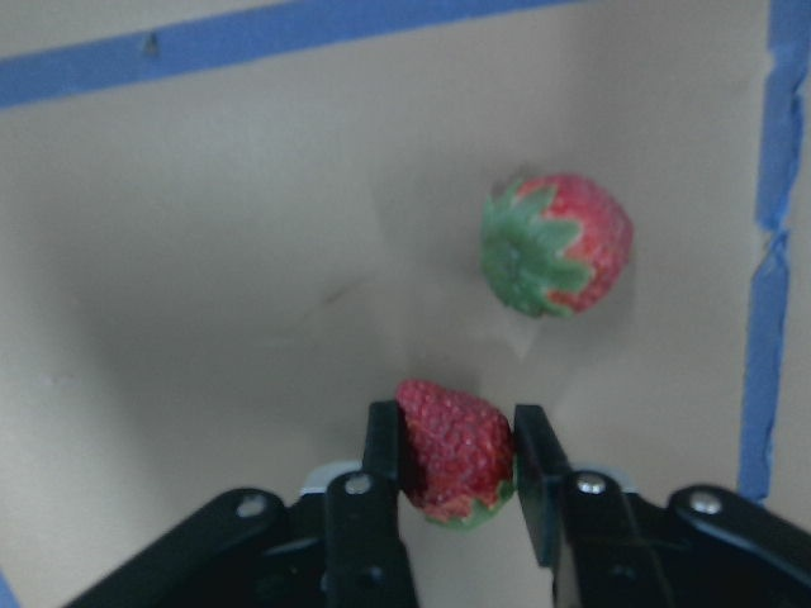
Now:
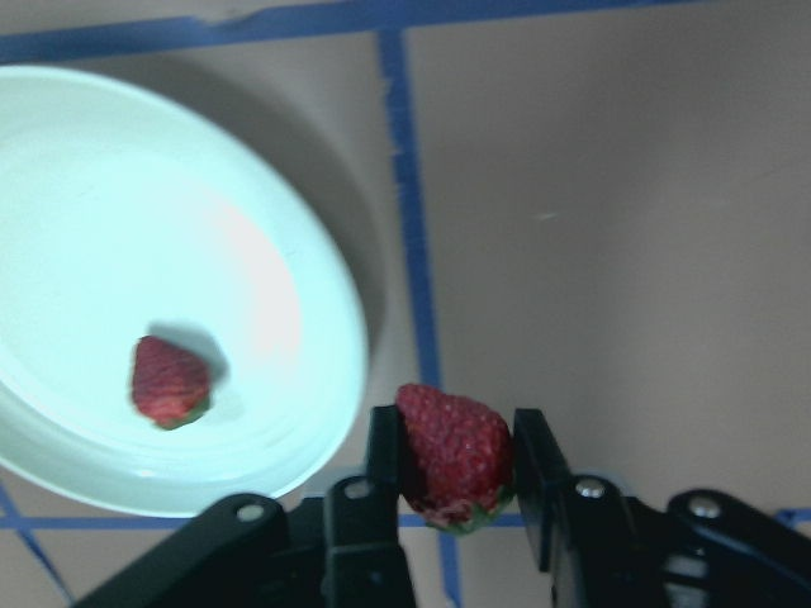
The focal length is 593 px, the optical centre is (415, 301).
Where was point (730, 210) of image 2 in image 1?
[295, 354]
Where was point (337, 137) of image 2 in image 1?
out of view
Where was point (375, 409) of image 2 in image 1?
on the gripper
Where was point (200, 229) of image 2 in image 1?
out of view
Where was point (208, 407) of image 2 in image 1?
out of view
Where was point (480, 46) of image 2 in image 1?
out of view
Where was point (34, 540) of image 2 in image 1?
out of view
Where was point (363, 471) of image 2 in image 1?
on the gripper
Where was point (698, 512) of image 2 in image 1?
on the gripper
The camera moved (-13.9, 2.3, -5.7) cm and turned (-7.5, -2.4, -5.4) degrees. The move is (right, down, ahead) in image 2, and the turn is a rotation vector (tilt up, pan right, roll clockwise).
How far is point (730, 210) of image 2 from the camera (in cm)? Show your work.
Same point in image 1: (295, 354)
Lens distortion: small
Corrected for the turn = (295, 354) rotated by (7.5, 2.4, 5.4) degrees = (320, 266)
Disparity in x = 320 − 730 = -410 px
Pixels from centre = 320 − 415 = -95 px
Depth = (focal length × move right − pixels from centre × move ahead) ÷ disparity = (593 × (-13.9) − (-95) × (-5.7)) ÷ (-410) = (-8242.7 − 541.5) ÷ (-410) = -8784.2 ÷ (-410) = 21.4 cm
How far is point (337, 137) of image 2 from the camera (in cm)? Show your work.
Same point in image 1: out of view, so can't triangulate
Depth by eye ≈ 20.9 cm
